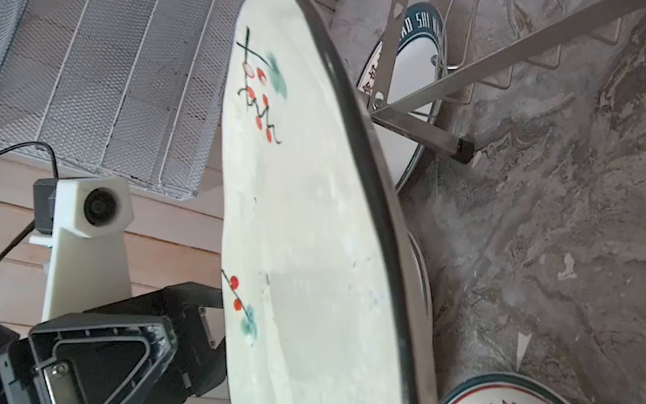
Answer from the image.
- Compute the depth of the spot at pixel <417, 175> in camera coordinates. (Unit: cm)
= 42.2
- What is the distance between the camera and the spot at pixel <128, 85>? (Unit: cm)
= 72.4
- Which is the closer of the two, the spot at pixel <615, 203> or the spot at pixel <191, 173>?
= spot at pixel <615, 203>
- Camera distance of the spot at pixel <200, 389>? (Unit: cm)
= 31.0
- Check whether the spot at pixel <490, 350> lies at a greater depth than the spot at pixel <425, 201>.
= nope
- How far apart, point to point, are the spot at pixel <200, 389> and the spot at pixel <417, 175>? (Unit: cm)
= 22.5
